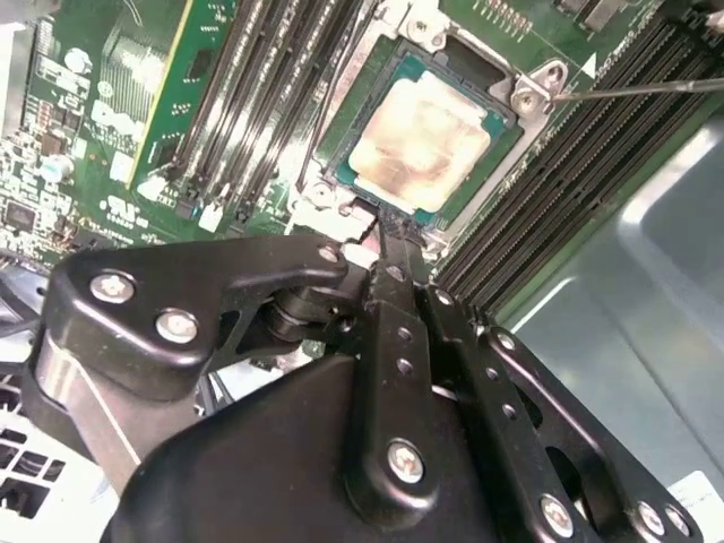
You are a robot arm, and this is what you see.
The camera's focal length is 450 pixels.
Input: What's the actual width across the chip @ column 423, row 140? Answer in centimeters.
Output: Best guess: 4.2 centimeters.
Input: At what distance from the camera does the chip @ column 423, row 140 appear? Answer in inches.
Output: That's 6.5 inches.
